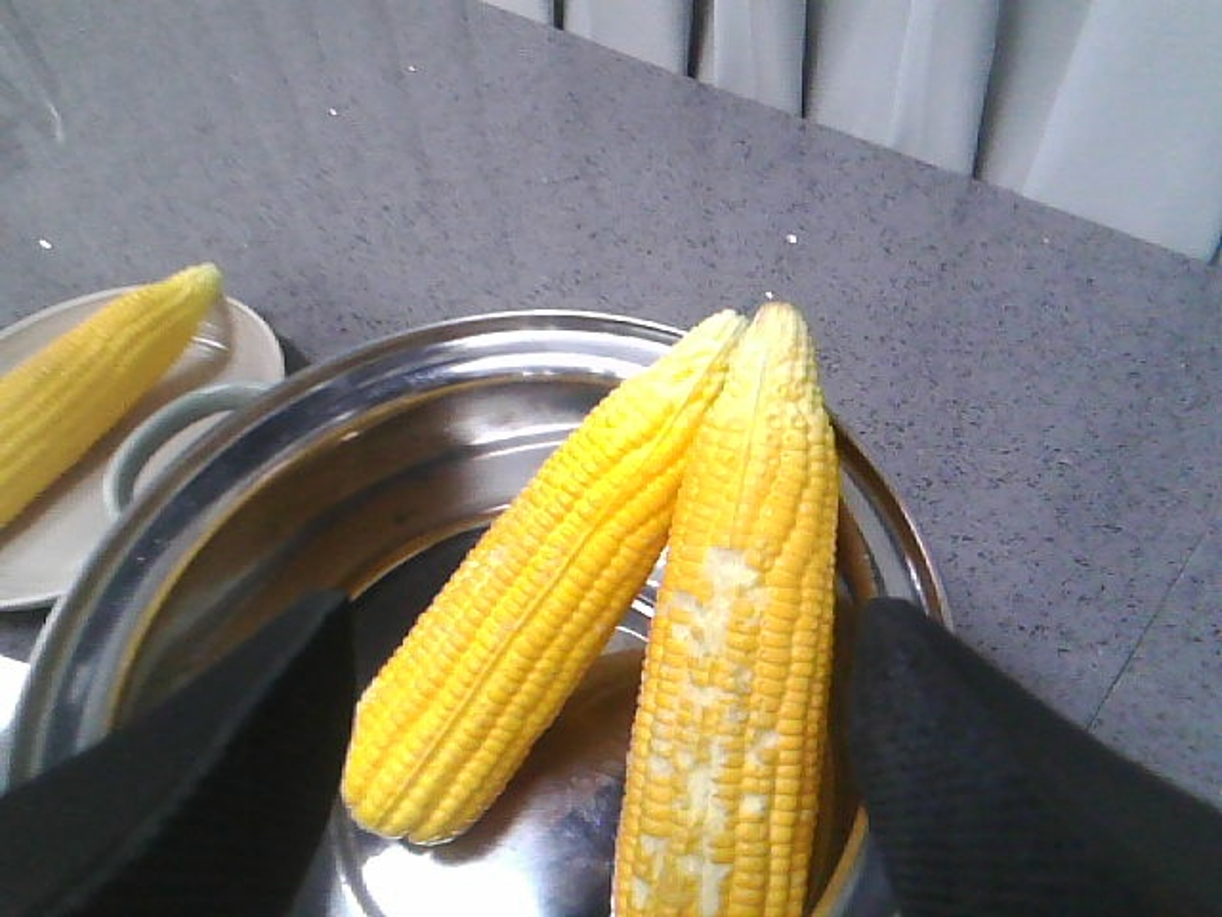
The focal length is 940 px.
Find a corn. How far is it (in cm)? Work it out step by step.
Location: (715, 839)
Edges: (660, 605), (830, 626)
Size in pixels = √((830 - 660)² + (626 - 605)²) = 171 px
Physical size ≈ 4.4 cm
Distance from the camera = focal length · physical size / size in pixels = 940 · 4.4 / 171 = 24.2 cm
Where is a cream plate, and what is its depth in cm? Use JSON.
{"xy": [52, 535], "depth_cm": 44.8}
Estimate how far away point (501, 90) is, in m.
0.670
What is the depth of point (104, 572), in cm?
26.6
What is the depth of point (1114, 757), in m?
0.084
